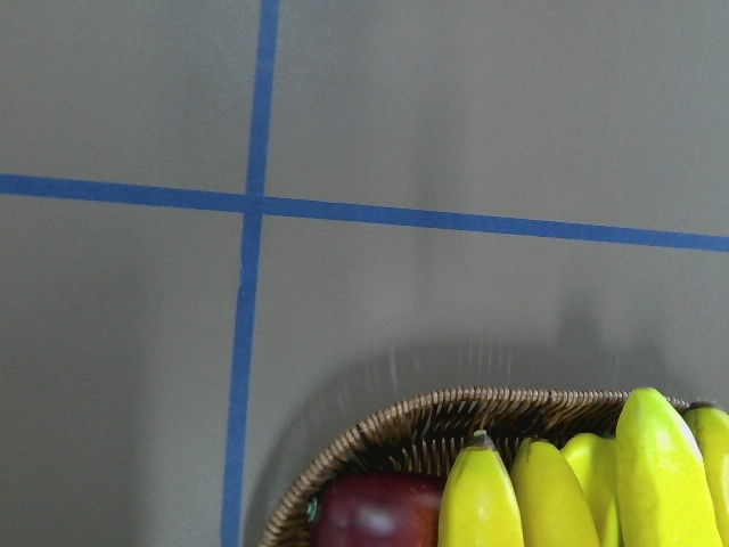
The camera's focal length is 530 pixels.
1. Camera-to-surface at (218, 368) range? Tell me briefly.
28.7 centimeters or so.
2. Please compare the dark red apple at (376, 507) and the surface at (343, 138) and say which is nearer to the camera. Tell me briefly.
Should be the dark red apple at (376, 507).
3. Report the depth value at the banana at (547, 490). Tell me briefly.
Depth: 25.4 centimeters.
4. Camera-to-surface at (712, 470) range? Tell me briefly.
Roughly 24.8 centimeters.
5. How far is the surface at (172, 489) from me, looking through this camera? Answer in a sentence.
It's roughly 28.1 centimeters from the lens.
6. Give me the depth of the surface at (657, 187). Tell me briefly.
34.6 centimeters, roughly.
